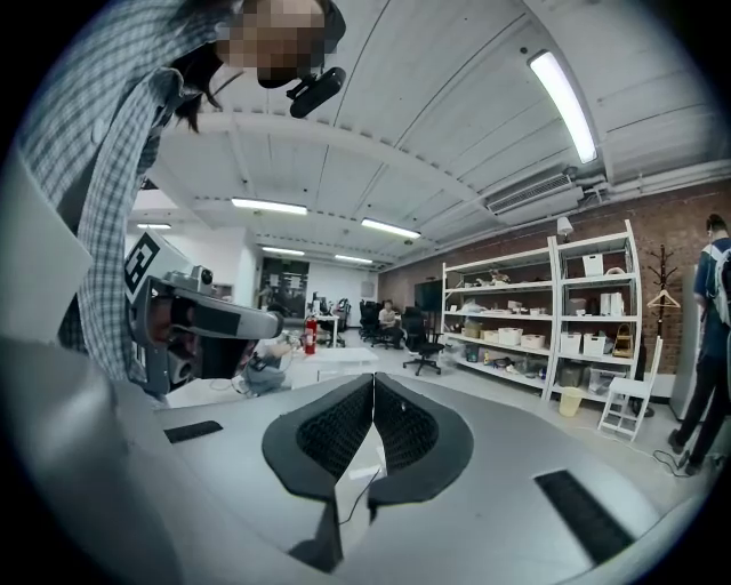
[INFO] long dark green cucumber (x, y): No long dark green cucumber in this image.
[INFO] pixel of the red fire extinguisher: (310,335)
